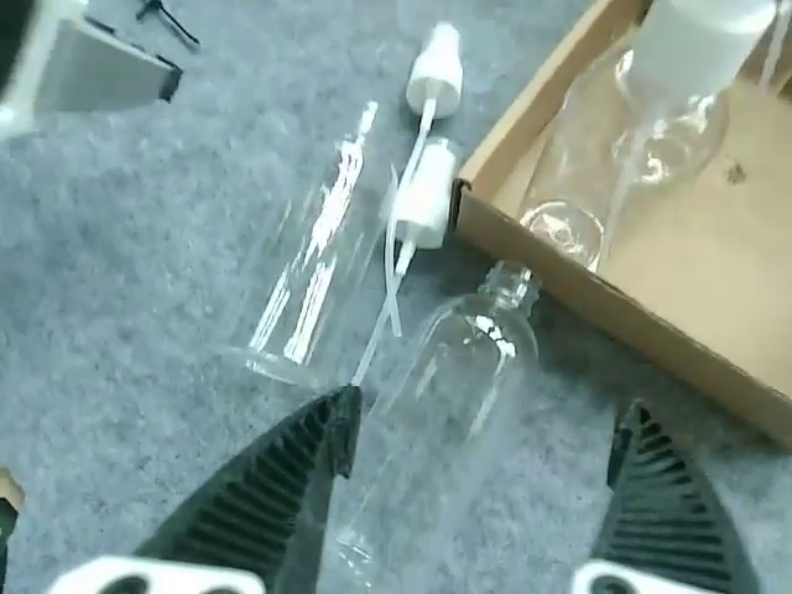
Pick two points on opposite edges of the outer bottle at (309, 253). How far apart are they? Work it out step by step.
Real size ~ 10.3 cm
Edges: (274, 377), (341, 141)
Size in the image = sqrt((341 - 274)**2 + (377 - 141)**2) = 245 px
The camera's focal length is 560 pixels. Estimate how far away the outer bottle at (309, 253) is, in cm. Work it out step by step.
Depth = focal length * real size / size in the image = 560 * 10.3 / 245 = 23.5 cm
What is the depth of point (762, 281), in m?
0.214
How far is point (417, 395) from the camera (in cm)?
20.2
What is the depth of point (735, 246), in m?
0.219
